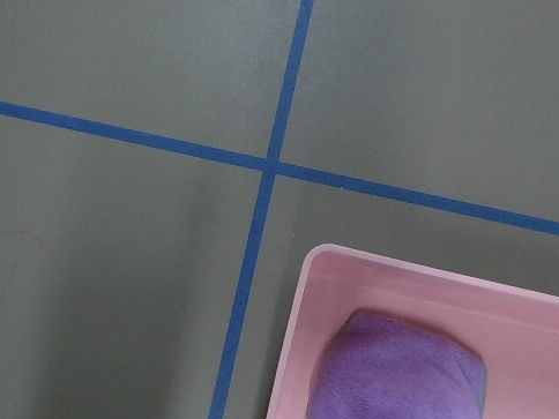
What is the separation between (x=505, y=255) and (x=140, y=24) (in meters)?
0.335

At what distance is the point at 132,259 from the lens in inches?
15.41

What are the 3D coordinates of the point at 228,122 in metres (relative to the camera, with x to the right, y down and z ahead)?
(-0.040, -0.067, 0.414)

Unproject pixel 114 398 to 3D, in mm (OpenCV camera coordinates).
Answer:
(-117, 135, 374)

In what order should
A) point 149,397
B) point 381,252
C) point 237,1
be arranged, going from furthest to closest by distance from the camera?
point 237,1 > point 381,252 > point 149,397

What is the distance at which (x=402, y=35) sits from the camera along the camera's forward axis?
17.18 inches

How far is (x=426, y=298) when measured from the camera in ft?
1.291

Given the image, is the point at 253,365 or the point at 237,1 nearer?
the point at 253,365

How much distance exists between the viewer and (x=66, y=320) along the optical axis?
38.1 cm

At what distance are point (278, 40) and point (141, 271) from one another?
210mm

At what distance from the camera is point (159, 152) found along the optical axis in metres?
0.406

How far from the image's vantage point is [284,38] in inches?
16.88

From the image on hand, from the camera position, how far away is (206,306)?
15.31 inches

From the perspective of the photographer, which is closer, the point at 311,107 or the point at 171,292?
the point at 171,292

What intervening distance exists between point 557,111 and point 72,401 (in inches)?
16.93

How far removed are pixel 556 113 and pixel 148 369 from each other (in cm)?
37.2

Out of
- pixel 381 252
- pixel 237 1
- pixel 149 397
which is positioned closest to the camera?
pixel 149 397

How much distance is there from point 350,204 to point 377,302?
0.249 feet

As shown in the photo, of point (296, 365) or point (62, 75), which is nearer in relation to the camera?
point (296, 365)

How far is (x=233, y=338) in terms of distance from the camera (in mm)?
386

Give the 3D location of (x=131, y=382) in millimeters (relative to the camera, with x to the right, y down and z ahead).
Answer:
(-106, 124, 377)

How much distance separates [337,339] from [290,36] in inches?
9.40

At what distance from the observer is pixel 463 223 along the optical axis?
1.356 feet
